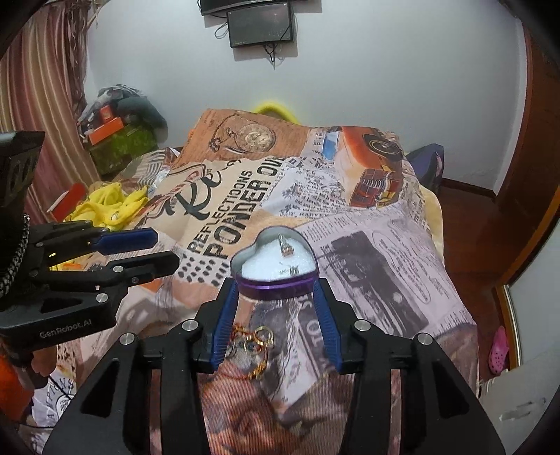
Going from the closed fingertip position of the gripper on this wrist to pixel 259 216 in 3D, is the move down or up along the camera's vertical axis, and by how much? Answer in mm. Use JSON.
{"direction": "up", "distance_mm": 61}

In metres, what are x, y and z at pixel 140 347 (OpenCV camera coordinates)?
(-0.051, 0.045, 0.063)

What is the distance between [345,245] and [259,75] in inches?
54.08

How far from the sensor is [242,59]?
108.6 centimetres

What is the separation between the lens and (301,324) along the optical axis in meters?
0.208

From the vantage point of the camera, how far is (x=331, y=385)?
0.507ft

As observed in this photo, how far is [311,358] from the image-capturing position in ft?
0.590

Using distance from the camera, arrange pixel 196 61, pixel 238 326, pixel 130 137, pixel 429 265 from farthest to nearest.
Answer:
pixel 130 137, pixel 196 61, pixel 429 265, pixel 238 326

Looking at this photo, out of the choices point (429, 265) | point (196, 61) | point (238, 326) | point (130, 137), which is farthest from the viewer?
point (130, 137)

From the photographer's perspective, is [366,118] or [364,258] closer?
[364,258]

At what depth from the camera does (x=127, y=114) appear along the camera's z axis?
3.882ft

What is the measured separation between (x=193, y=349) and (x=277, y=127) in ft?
2.588

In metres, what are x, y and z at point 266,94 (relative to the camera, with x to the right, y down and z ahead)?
(-0.044, -0.924, 1.255)

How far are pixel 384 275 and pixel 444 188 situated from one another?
1786 millimetres

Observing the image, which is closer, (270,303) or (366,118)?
(270,303)

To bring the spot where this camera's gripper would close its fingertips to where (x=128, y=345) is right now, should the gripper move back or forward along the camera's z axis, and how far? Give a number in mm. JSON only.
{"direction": "back", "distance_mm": 70}

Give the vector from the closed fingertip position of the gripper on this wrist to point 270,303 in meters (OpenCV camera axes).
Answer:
(-0.004, 0.045, 0.105)

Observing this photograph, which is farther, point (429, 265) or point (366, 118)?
point (366, 118)

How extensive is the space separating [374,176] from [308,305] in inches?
15.80

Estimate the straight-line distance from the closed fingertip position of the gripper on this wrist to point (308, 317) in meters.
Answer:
0.106

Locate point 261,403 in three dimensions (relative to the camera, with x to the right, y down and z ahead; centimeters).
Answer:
(-1.0, 15.3, 14.8)

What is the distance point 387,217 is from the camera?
331 mm

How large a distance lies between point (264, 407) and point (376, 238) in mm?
261

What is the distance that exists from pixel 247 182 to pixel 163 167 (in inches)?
31.30

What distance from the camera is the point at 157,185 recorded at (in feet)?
2.305

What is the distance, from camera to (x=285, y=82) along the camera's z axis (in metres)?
1.168

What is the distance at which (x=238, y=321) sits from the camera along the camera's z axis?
22.3 cm
